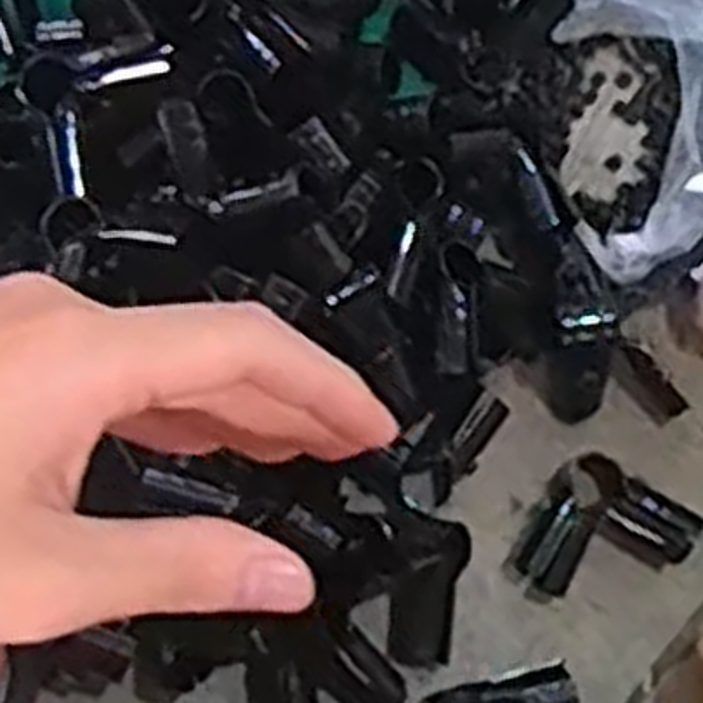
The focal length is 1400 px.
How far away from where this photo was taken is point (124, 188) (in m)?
0.75

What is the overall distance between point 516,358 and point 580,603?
0.479 feet

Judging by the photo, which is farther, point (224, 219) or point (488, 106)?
point (488, 106)

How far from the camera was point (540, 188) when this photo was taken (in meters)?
0.82

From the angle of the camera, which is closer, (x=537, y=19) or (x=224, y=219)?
(x=224, y=219)

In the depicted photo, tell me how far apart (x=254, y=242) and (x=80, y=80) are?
5.22 inches

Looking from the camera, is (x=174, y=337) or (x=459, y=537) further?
(x=459, y=537)

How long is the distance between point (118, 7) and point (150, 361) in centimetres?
49.8

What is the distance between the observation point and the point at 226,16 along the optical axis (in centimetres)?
73.8

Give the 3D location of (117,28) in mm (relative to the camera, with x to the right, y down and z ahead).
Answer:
(-129, -178, 755)

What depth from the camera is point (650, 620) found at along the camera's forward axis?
831 mm

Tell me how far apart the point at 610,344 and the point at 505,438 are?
0.08m

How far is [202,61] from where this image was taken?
29.00 inches

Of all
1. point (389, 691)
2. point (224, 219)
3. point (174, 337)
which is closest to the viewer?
point (174, 337)

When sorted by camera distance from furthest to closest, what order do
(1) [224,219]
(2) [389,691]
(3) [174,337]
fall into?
(2) [389,691] > (1) [224,219] > (3) [174,337]

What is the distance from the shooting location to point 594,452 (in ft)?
2.70

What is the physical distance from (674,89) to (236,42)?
11.80 inches

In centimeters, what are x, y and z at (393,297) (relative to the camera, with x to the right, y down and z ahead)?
(2.2, -2.9, 75.0)

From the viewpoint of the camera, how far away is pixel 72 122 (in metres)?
0.73

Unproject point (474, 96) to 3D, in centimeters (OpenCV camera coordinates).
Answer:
(7.5, -15.7, 85.8)

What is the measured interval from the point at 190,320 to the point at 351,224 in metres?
0.42

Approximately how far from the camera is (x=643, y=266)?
82.1cm

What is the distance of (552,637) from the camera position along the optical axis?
0.83m
